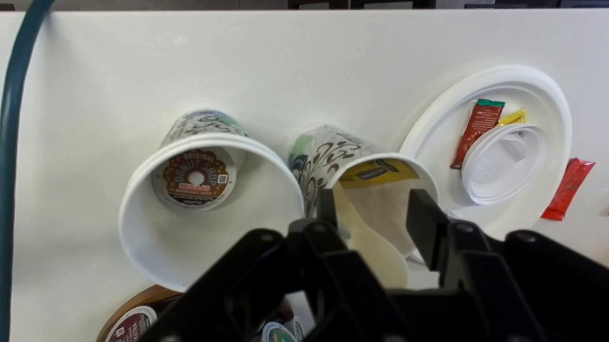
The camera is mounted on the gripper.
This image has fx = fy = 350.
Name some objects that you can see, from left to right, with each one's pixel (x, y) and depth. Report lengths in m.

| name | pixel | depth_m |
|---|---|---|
| brown round basket | [153, 295] | 0.301 |
| patterned paper cup | [209, 184] | 0.223 |
| yellow sweetener packet | [378, 171] | 0.239 |
| patterned paper cup | [378, 183] | 0.243 |
| white paper plate | [433, 140] | 0.343 |
| red condiment packet | [485, 116] | 0.343 |
| white plastic lid | [499, 164] | 0.370 |
| yellow sweetener packet | [519, 116] | 0.356 |
| red condiment packet | [577, 170] | 0.426 |

